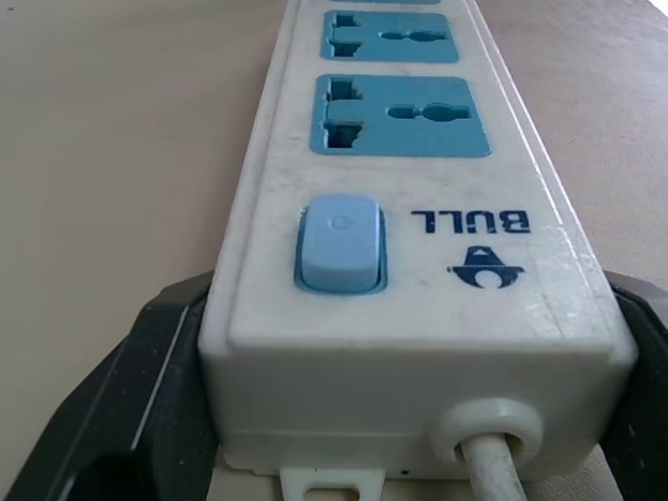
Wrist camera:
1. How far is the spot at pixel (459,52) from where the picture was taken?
around 5.6in
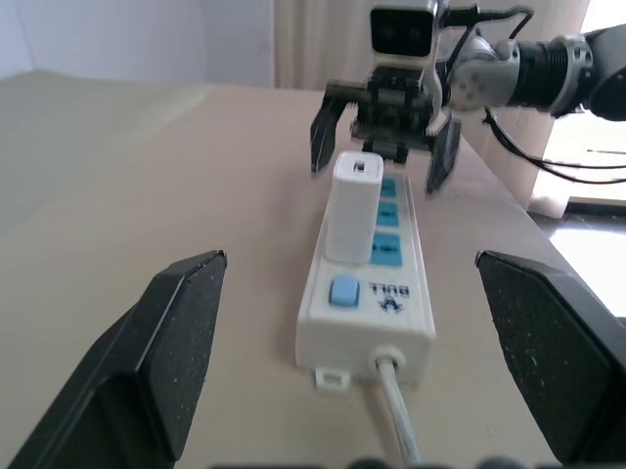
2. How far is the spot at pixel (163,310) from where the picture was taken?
around 2.7in
